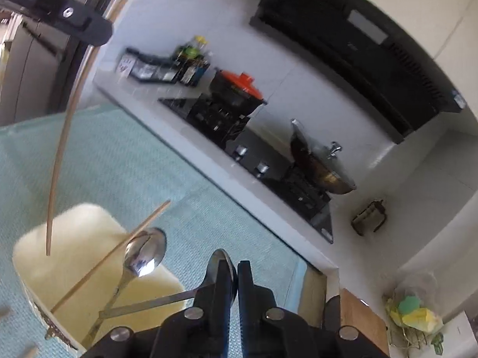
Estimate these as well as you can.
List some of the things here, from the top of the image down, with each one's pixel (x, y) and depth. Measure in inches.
- black pot: [234, 91]; 30.2 in
- black gas stove: [227, 129]; 32.8 in
- clear plastic bag: [413, 303]; 20.9 in
- wooden cutting board: [354, 313]; 18.6 in

